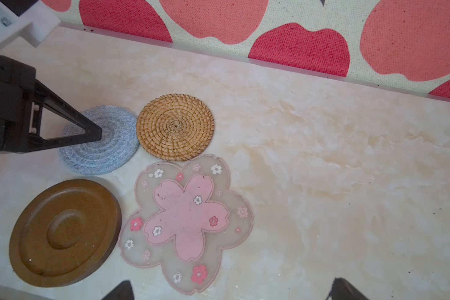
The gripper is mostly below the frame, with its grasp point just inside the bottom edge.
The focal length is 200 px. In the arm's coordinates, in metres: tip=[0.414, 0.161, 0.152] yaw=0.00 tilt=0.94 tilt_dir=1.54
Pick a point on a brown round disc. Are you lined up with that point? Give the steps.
Brown round disc: at (64, 236)
Spot straight below the gripper: (225, 292)
Gap right in the picture ≈ -0.183 m
Gap up in the picture ≈ 0.050 m
Picture right, in the arm's axes = (cos(yaw), sin(yaw)) = (cos(0.00), sin(0.00)) = (1.000, 0.000)
Picture up, in the arm's axes = (-sin(yaw), cos(yaw)) = (0.000, 1.000)
Move = gap right × picture right + gap up × picture up = -0.183 × (1.000, 0.000) + 0.050 × (0.000, 1.000) = (-0.183, 0.050) m
New position = tip + move = (0.414, 0.161) + (-0.183, 0.050) = (0.231, 0.211) m
Length of the move = √((-0.183)² + 0.050²) = 0.190 m
Lined up (within 0.02 m)? 0.190 ≥ 0.02, so no
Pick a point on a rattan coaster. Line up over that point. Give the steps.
Rattan coaster: at (175, 119)
Spot straight below the gripper: (225, 292)
Gap right in the picture ≈ -0.078 m
Gap up in the picture ≈ 0.207 m
Picture right, in the arm's axes = (cos(yaw), sin(yaw)) = (cos(0.00), sin(0.00)) = (1.000, 0.000)
Picture up, in the arm's axes = (-sin(yaw), cos(yaw)) = (0.000, 1.000)
Move = gap right × picture right + gap up × picture up = -0.078 × (1.000, 0.000) + 0.207 × (0.000, 1.000) = (-0.078, 0.207) m
New position = tip + move = (0.414, 0.161) + (-0.078, 0.207) = (0.336, 0.368) m
Length of the move = √((-0.078)² + 0.207²) = 0.221 m
Lined up before the move (within 0.02 m)? 0.221 ≥ 0.02, so no
